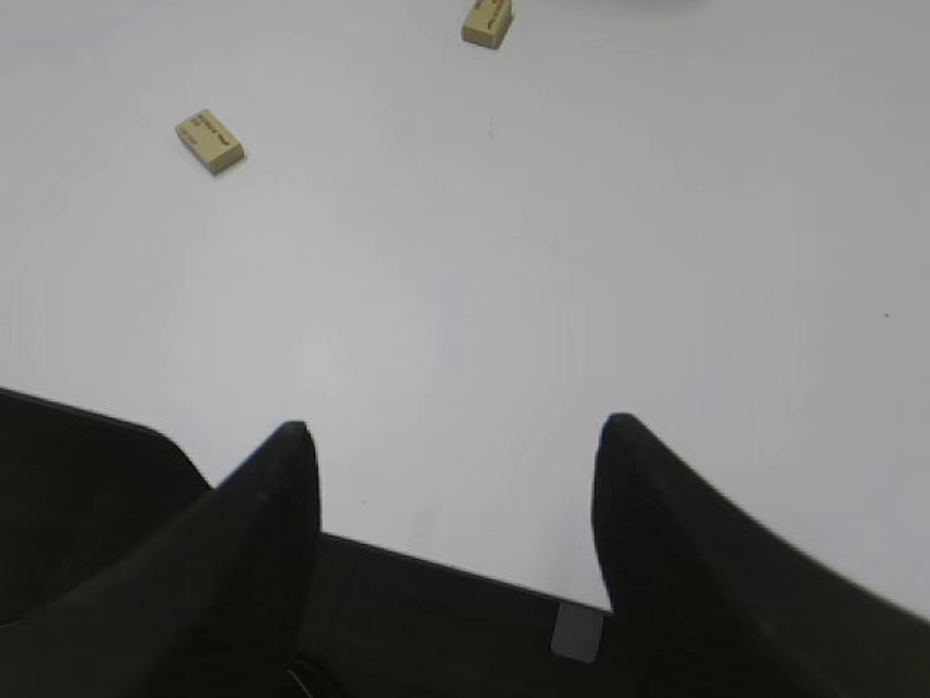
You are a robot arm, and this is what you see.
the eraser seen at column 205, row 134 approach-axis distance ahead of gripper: 292 mm.
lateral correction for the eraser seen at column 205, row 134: Left.
